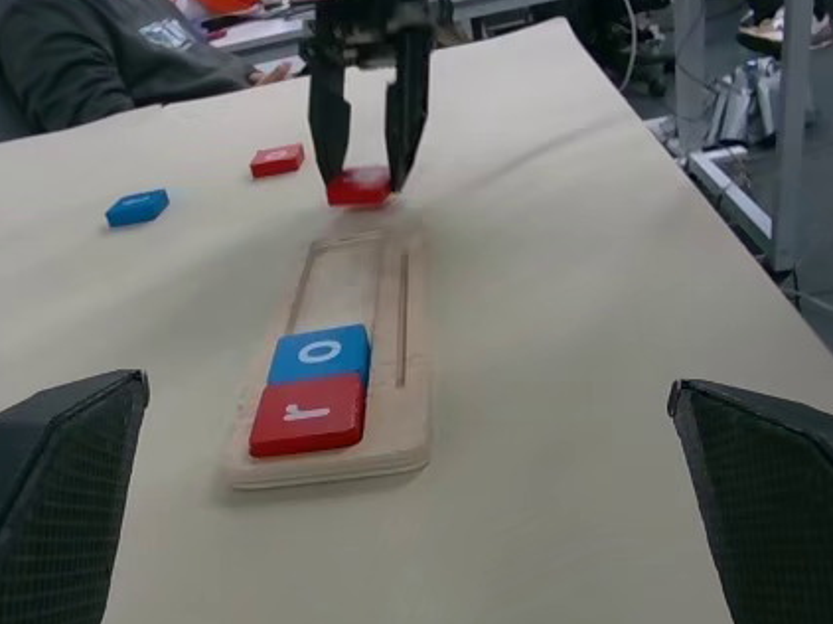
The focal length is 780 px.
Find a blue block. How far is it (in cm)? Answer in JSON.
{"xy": [316, 354], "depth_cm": 24.6}
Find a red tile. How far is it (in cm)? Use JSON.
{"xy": [316, 413], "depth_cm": 21.8}
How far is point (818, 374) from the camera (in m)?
0.20
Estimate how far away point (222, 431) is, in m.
0.24
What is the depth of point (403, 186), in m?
0.39
